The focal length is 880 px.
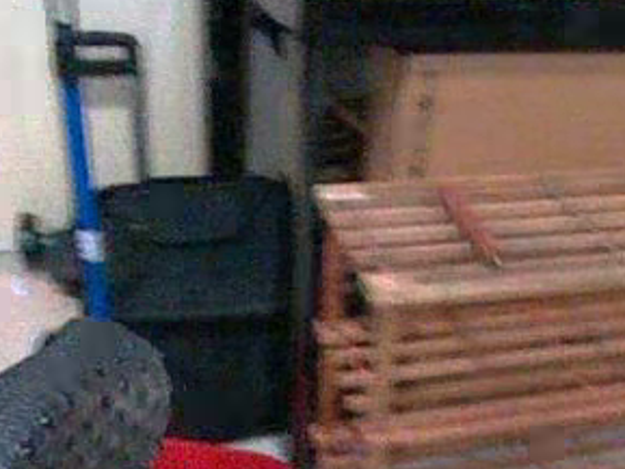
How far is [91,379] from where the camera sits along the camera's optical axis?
86 mm

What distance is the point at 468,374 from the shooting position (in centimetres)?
102.8

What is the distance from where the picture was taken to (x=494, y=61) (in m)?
1.010

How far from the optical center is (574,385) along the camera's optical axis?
100.1cm

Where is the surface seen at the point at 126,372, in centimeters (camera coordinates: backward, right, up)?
(-9.4, -2.0, -1.5)

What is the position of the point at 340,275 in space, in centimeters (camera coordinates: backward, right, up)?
(-102.5, 3.4, -5.0)

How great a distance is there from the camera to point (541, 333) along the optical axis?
107.1cm

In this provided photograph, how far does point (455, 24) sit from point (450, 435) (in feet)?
1.476

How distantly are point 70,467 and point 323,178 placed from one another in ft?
3.201

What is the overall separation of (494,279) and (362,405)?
0.702ft

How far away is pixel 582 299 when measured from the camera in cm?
110.3

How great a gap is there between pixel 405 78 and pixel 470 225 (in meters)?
0.206

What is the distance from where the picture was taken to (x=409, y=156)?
1.036m

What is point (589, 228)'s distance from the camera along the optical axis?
939 millimetres

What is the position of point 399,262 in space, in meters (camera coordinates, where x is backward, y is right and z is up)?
(-0.873, 0.087, -0.030)

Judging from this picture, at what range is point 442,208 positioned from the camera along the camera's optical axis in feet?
3.155
